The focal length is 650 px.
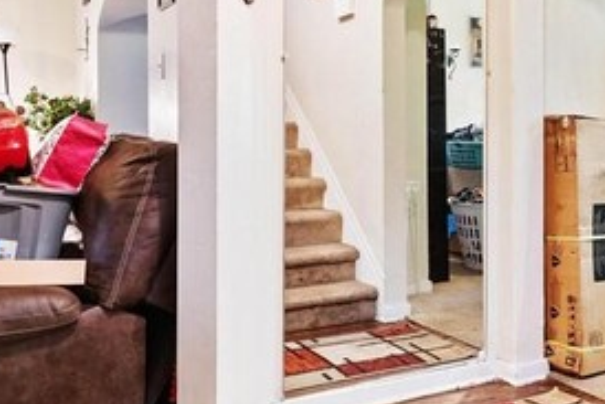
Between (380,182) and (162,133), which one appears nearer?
(380,182)

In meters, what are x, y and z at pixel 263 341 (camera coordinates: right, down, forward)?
(-0.12, 0.47, 2.29)

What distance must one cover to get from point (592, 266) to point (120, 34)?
4.17 m

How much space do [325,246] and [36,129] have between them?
10.5 feet

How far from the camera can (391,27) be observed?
3.19 metres

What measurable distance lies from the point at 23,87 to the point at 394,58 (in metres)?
3.89

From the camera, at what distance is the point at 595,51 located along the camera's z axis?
120 inches

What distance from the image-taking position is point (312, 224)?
11.0 feet

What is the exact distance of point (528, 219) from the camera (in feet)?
9.03

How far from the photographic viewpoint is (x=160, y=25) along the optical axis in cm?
386

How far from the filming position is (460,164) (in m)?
4.74

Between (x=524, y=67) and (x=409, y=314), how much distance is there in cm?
139

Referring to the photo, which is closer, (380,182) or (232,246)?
(232,246)

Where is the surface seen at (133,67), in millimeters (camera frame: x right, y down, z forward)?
(-1380, -1137, 5491)

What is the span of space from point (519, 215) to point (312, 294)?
1.04 m

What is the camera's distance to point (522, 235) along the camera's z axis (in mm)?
2745

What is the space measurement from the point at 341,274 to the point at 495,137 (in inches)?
40.9

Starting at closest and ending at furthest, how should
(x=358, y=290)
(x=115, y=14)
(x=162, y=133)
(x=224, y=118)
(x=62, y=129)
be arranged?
1. (x=224, y=118)
2. (x=62, y=129)
3. (x=358, y=290)
4. (x=162, y=133)
5. (x=115, y=14)

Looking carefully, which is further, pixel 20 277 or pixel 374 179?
pixel 374 179

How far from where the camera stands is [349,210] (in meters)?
3.37

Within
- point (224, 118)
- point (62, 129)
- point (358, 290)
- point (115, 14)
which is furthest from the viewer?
point (115, 14)

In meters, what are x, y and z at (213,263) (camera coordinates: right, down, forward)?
(-0.27, 0.18, 2.08)

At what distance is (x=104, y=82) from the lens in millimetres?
5294
